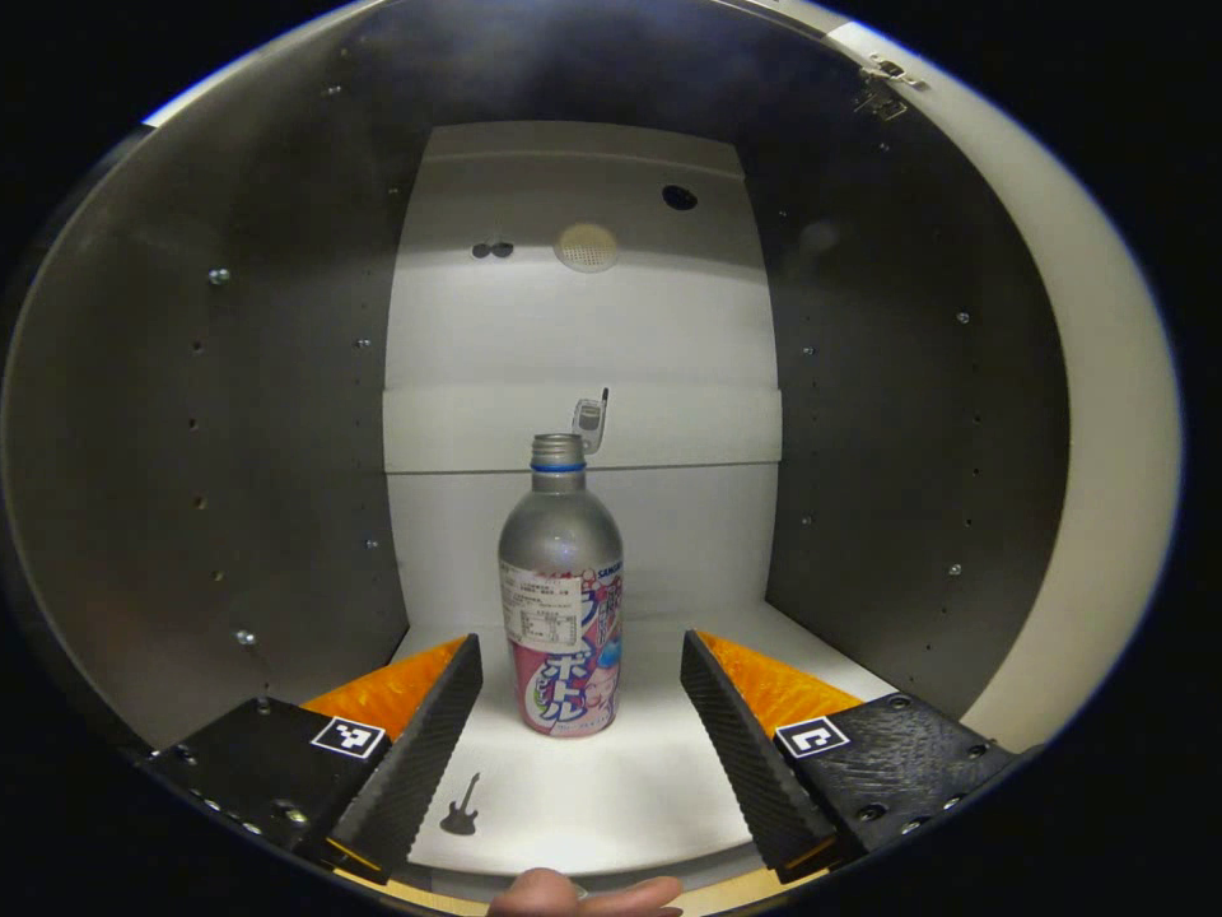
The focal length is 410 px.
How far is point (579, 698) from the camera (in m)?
0.173
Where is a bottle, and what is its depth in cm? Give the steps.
Pixel: (559, 536)
Edges: (500, 584), (621, 584)
Size in pixels = 621 - 500 = 121 px
Real size ~ 5.3 cm
Depth = focal length * real size / size in pixels = 410 * 5.3 / 121 = 18.0 cm
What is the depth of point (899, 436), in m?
0.204
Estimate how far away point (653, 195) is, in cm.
31.9
